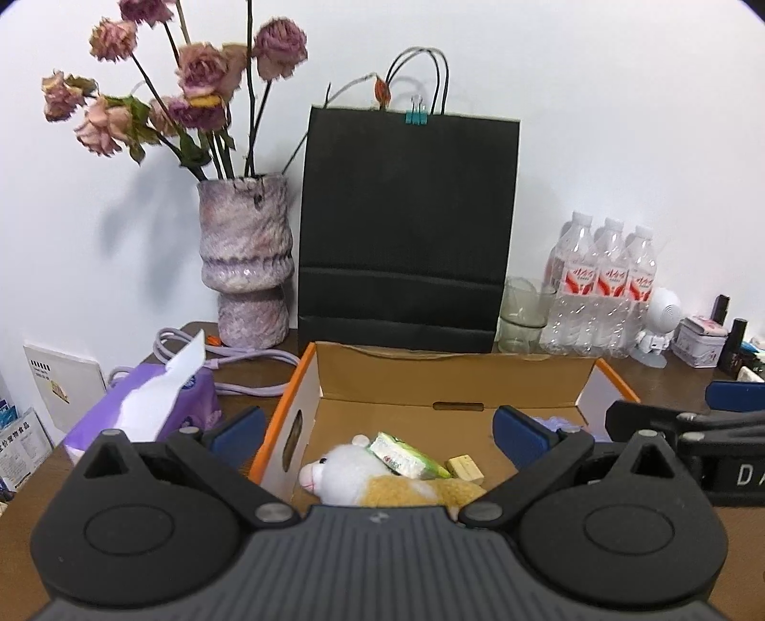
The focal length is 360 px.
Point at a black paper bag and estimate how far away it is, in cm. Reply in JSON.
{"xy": [407, 225], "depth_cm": 41.2}
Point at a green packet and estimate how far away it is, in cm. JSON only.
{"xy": [407, 456], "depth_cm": 24.6}
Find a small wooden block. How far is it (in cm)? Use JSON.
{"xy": [465, 467], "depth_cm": 29.2}
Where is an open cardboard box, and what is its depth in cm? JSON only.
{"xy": [450, 378], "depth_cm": 37.9}
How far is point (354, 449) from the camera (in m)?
0.26
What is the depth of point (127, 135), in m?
0.29
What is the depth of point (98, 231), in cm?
54.7
